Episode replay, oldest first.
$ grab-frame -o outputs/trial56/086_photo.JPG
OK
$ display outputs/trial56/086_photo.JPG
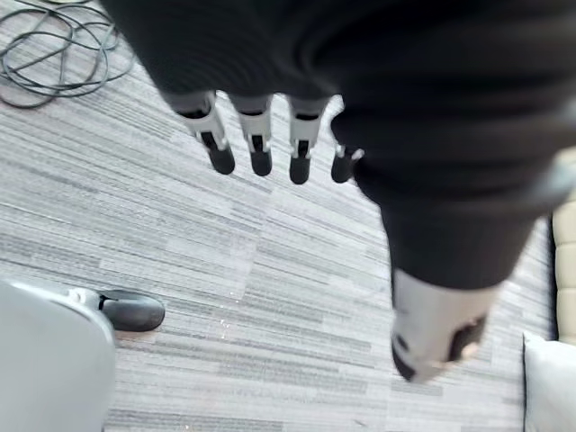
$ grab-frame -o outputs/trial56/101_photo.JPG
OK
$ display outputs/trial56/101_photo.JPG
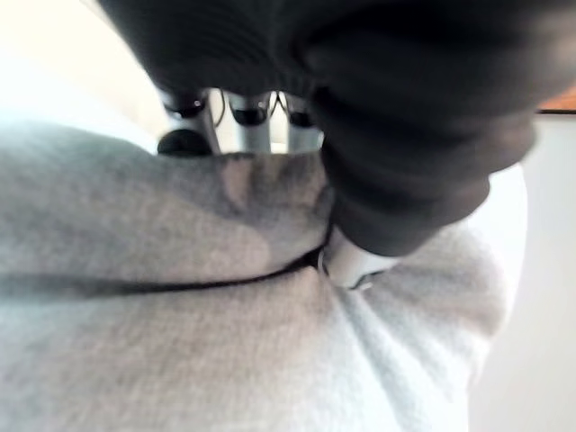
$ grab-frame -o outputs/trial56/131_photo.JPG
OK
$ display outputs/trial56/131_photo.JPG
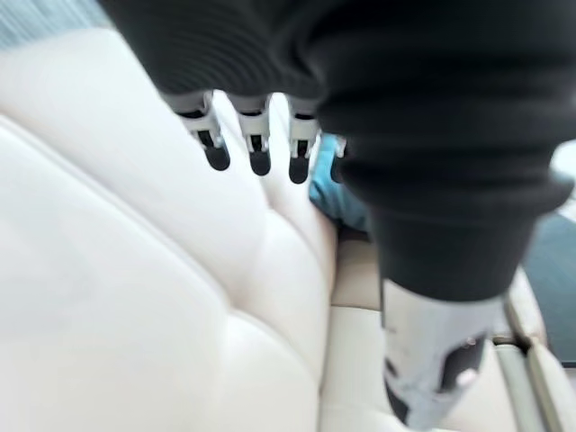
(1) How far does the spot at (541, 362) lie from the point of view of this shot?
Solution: 0.490m
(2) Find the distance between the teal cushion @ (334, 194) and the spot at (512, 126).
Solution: 0.521m
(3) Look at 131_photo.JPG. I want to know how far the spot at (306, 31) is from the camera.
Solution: 0.045m
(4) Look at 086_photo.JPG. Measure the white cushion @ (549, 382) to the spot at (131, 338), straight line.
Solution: 1.327m
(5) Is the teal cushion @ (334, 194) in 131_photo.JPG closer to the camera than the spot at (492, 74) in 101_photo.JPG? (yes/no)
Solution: no
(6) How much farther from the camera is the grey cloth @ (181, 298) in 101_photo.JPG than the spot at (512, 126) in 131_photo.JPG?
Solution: 0.044m
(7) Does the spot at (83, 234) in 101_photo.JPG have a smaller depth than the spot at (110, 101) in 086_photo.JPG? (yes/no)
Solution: yes
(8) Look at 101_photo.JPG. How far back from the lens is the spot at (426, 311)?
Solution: 0.106m
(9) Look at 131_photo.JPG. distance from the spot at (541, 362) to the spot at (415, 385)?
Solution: 0.604m
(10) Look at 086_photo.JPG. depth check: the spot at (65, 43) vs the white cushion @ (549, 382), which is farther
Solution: the white cushion @ (549, 382)
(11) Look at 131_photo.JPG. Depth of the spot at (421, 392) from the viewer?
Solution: 0.094m
